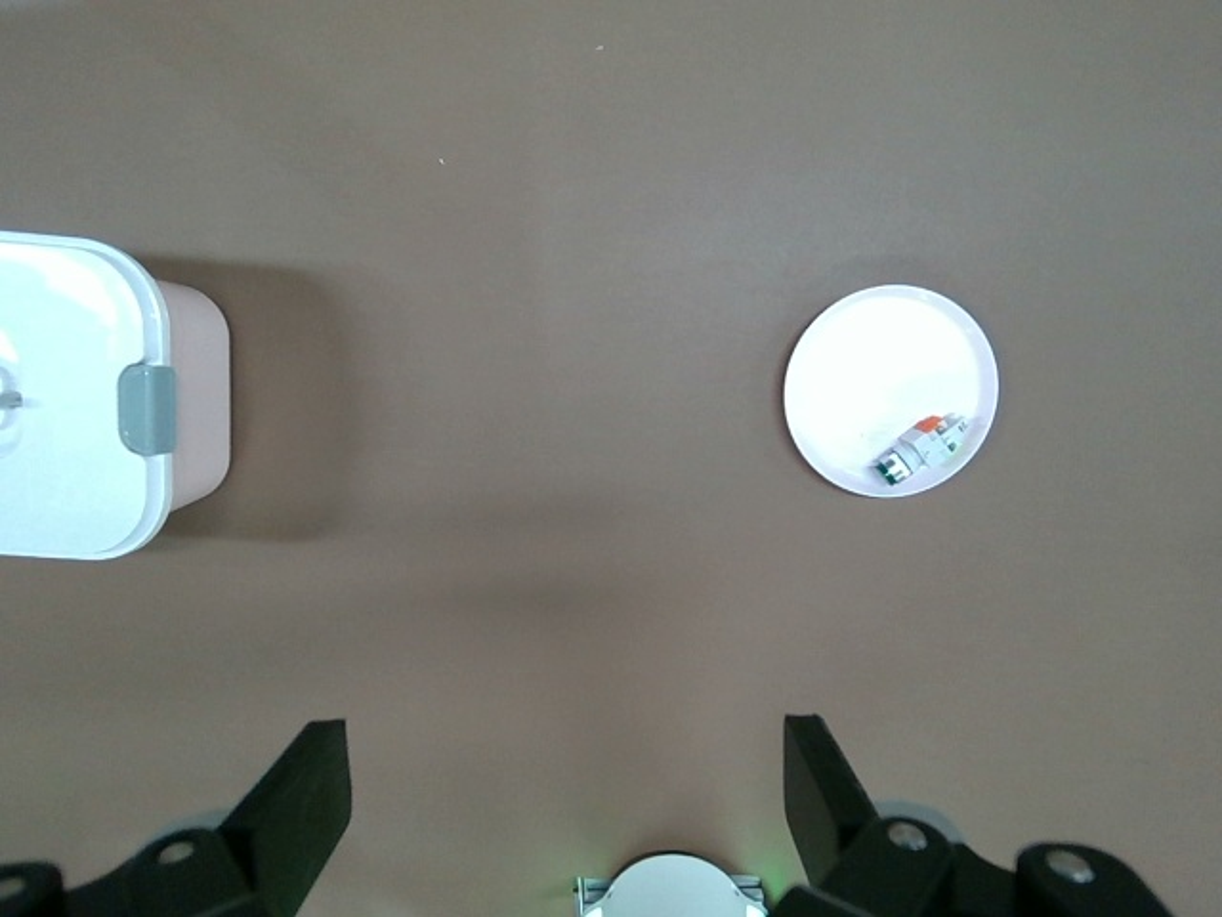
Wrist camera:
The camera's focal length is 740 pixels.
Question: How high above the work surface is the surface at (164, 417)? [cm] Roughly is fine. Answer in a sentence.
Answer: It's 15 cm up.

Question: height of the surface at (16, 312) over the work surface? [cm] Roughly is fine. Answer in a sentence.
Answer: Its height is 16 cm.

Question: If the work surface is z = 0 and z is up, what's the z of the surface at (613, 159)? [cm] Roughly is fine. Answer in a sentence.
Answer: It's 0 cm up.

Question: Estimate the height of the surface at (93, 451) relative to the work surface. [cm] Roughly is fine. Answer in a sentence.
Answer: It's 16 cm up.

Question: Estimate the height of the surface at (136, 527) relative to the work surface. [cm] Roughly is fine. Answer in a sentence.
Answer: Its height is 15 cm.

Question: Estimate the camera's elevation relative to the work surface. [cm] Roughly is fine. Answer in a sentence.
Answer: It's 67 cm up.

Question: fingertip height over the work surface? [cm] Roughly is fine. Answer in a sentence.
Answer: The tips are 52 cm up.

